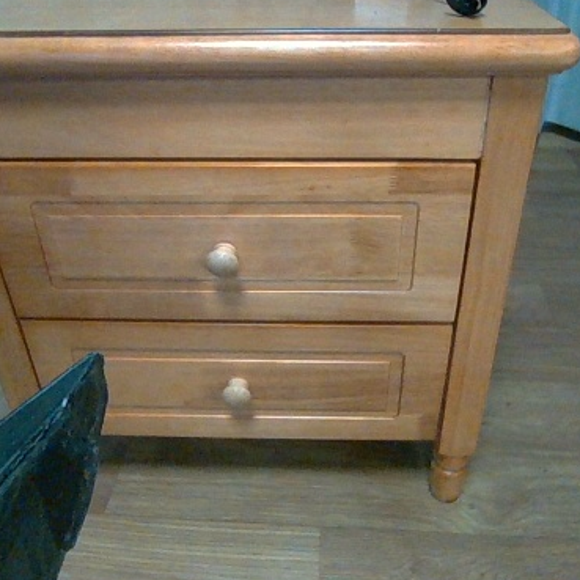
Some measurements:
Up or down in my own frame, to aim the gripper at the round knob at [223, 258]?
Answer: down
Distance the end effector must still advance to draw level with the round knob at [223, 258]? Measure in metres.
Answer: 0.319
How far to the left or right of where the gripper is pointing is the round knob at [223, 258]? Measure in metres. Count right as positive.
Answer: -0.067
